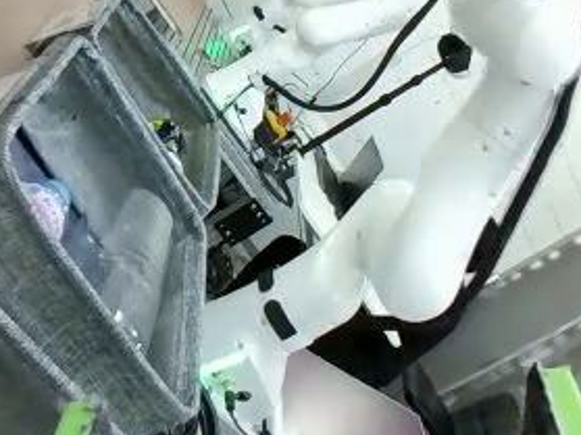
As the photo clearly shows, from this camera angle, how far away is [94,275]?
0.626 m

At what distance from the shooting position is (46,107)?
638 mm

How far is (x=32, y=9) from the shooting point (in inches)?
31.74

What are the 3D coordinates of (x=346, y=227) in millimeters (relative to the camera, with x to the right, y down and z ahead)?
(74, 14, 990)

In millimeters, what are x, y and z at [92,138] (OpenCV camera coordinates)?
(-179, -72, 665)

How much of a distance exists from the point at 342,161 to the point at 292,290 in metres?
1.883

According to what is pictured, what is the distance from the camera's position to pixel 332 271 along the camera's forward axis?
38.47 inches

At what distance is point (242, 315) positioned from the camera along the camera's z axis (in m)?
0.999

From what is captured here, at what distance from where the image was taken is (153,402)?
0.451m

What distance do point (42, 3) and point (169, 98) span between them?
0.217 metres

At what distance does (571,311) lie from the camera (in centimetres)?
350.9

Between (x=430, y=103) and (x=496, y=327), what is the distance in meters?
1.159

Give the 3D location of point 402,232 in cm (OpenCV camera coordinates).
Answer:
(13.3, 1.7, 88.2)

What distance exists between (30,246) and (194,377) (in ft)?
0.580

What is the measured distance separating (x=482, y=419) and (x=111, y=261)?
2.573 metres

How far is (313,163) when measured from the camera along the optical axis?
2.447 metres

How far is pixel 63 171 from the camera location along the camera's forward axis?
646mm
